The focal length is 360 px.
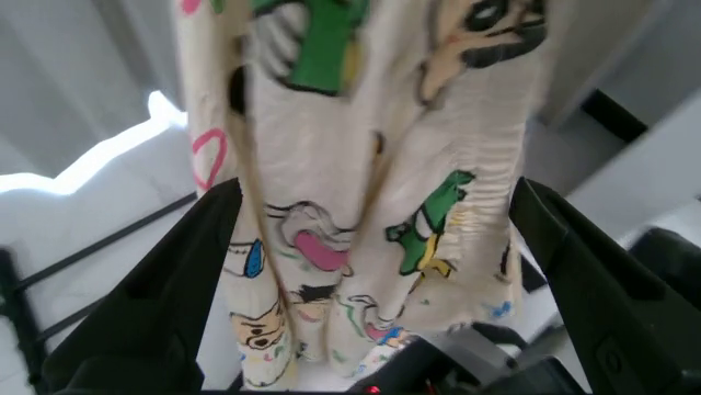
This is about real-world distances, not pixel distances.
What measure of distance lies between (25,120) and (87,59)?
19.7 centimetres

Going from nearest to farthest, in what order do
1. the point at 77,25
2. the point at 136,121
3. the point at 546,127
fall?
the point at 77,25 → the point at 136,121 → the point at 546,127

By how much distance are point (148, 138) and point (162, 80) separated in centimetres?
19.1

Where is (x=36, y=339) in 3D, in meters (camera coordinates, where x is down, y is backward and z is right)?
(0.304, -0.765, -0.673)

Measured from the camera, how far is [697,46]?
1011mm

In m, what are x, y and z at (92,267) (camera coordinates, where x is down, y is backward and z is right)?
(0.169, -0.875, -0.632)

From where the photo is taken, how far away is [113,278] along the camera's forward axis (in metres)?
0.867

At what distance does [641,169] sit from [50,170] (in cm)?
133.0

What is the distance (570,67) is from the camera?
1174mm

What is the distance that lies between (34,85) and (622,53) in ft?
5.125

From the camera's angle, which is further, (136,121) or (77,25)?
(136,121)

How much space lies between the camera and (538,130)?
1.295 m

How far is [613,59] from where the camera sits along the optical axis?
1078 millimetres

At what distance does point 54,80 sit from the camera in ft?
2.674

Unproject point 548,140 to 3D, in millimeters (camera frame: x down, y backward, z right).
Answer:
(-212, -1290, 732)

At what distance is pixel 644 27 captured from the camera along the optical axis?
992 millimetres

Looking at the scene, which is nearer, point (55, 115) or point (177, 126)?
point (55, 115)

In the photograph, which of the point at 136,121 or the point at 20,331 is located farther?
the point at 136,121

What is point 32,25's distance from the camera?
72.4 centimetres

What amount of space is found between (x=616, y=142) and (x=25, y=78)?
1780mm

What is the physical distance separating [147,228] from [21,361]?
36.5 centimetres

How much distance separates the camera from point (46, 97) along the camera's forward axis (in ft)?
2.697

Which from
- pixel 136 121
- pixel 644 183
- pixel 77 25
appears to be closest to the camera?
pixel 644 183
